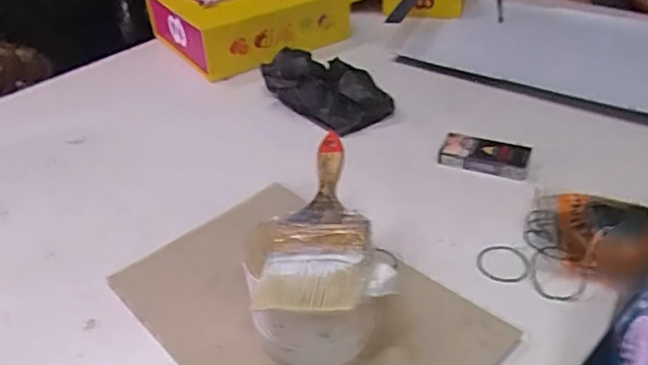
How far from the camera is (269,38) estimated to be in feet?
2.97

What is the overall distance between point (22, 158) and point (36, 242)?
191mm

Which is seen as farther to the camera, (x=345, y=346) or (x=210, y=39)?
(x=210, y=39)

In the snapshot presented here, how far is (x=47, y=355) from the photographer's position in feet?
1.57

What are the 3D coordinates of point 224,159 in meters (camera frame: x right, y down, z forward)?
(-0.129, -0.031, 0.736)

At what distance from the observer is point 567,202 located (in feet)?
1.82

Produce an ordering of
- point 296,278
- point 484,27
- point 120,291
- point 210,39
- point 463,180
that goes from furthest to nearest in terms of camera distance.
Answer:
point 484,27 > point 210,39 > point 463,180 > point 120,291 > point 296,278

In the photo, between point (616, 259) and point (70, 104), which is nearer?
point (616, 259)

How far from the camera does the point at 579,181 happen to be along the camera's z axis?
0.65 meters

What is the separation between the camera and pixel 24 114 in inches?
33.51

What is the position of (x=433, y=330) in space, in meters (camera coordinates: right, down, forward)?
(0.088, 0.119, 0.464)

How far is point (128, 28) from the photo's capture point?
2.17m

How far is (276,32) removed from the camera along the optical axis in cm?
90.6

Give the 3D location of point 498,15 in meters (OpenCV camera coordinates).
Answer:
(0.302, -0.290, 0.984)

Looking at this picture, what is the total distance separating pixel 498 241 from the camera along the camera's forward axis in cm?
54.4

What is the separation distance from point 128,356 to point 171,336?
0.124ft

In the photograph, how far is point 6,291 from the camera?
1.786ft

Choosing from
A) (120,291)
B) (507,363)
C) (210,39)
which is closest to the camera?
(507,363)

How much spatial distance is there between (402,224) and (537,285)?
0.465ft

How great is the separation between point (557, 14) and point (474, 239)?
63.6cm

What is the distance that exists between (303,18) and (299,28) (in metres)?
0.02

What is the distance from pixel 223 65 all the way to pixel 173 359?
0.56 meters
